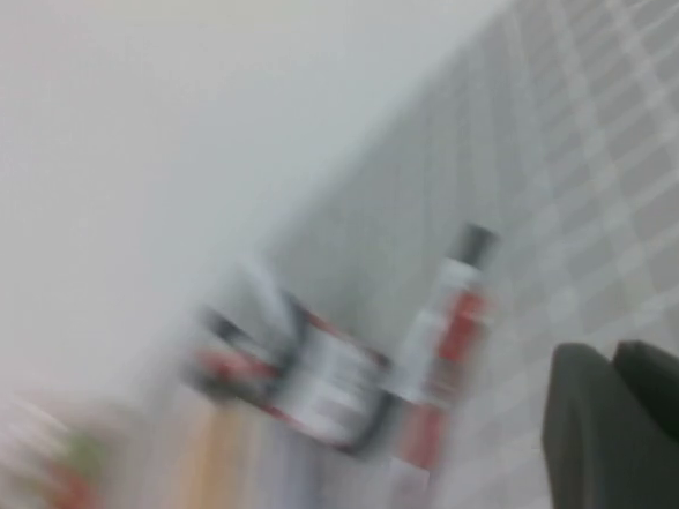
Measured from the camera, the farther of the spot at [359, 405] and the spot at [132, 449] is the spot at [132, 449].
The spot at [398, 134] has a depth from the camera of seventy-seven centimetres.
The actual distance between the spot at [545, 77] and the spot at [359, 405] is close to thirty centimetres.
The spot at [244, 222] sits eighty-eight centimetres from the camera.
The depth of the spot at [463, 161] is sixty-one centimetres.
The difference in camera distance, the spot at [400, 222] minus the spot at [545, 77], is nine centimetres.
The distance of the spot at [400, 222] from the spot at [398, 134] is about fifteen centimetres.
